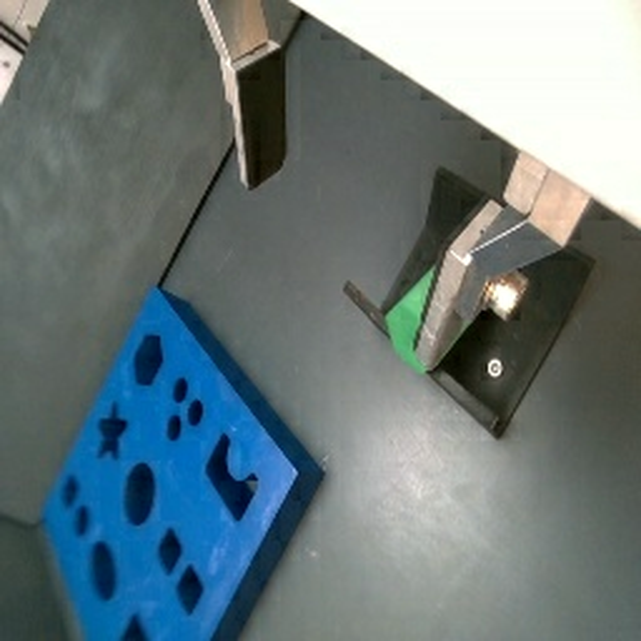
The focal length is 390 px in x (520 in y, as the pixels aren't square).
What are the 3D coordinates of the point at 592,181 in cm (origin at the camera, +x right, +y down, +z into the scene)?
(4.6, -1.7, 6.4)

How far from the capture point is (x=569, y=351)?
276mm

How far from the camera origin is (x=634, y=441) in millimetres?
250

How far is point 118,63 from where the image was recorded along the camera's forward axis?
423 millimetres

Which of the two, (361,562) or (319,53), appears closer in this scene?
(361,562)

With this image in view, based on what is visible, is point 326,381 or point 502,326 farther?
point 326,381

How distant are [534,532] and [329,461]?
0.518 feet

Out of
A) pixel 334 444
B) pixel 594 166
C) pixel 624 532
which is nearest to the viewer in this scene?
pixel 594 166

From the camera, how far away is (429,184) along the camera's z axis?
0.349m

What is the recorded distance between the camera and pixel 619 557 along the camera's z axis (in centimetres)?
24.3

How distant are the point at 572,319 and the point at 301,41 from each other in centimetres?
36.2

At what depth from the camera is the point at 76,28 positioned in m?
0.409

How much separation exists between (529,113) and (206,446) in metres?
0.323

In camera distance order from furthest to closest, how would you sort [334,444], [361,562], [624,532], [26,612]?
[26,612]
[334,444]
[361,562]
[624,532]

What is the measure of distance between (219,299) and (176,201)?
109mm

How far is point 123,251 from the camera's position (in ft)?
1.512

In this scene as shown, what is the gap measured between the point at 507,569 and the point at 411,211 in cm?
22.4

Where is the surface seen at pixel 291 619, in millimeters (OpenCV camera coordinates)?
(-18, 188, 329)

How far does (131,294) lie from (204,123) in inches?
6.90

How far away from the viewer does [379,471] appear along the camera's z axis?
12.61 inches

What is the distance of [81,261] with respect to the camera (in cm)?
45.2

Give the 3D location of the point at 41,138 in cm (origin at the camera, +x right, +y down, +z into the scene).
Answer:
(-29.4, -15.0, 42.0)

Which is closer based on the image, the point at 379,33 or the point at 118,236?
the point at 379,33
